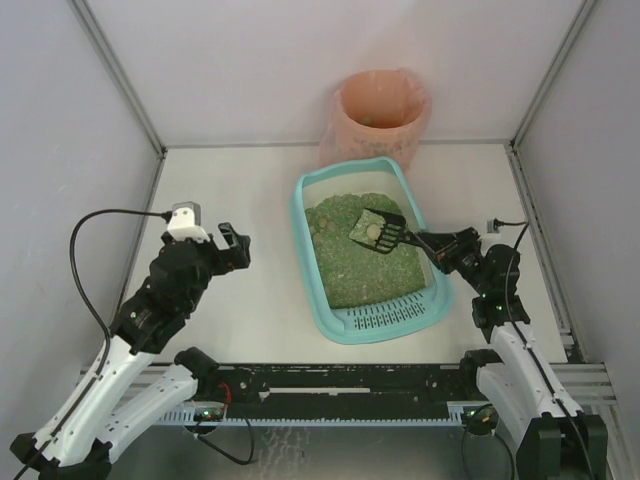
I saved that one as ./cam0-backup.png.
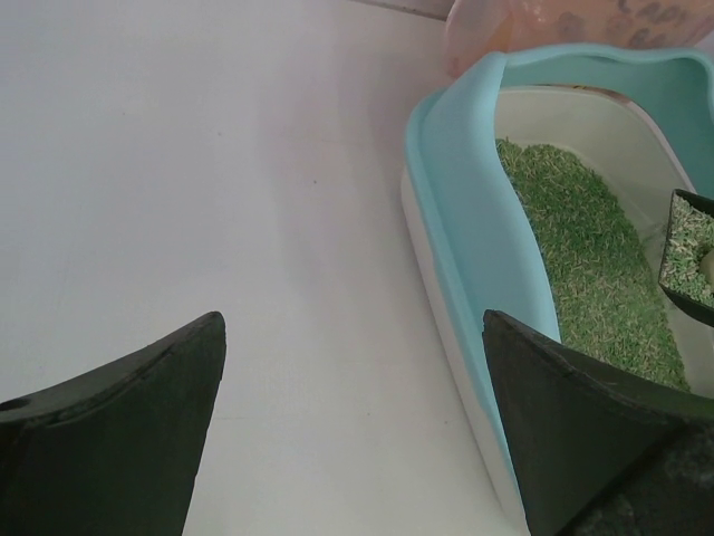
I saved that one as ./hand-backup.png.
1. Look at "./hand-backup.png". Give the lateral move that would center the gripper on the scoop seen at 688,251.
Right 25.0 cm
